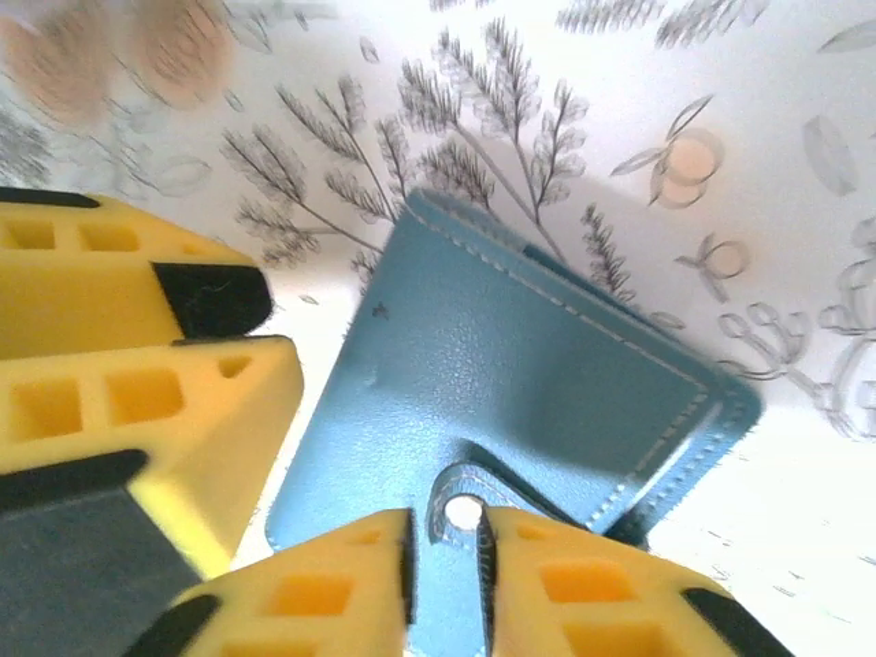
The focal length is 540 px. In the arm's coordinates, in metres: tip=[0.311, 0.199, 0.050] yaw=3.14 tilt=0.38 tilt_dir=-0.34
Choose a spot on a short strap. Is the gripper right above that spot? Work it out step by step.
Short strap: pixel (464, 500)
Where the gripper would land: (479, 474)
Gap right in the image ≈ -0.003 m
Gap up in the image ≈ -0.007 m
Image right, in the arm's axes = (cos(yaw), sin(yaw)) = (cos(3.14), sin(3.14)) = (-1.000, 0.002)
Image up, in the arm's axes = (-sin(yaw), cos(yaw)) = (-0.002, -1.000)
Move = gap right · image right + gap up · image up = -0.003 · (-1.000, 0.002) + (-0.007) · (-0.002, -1.000) = (0.003, 0.007) m
New position = tip + move = (0.311, 0.199) + (0.003, 0.007) = (0.314, 0.206) m
Distance to move = √(0.003² + 0.007²) = 0.008 m
Lined up (within 0.02 m)? 0.008 < 0.02, so yes
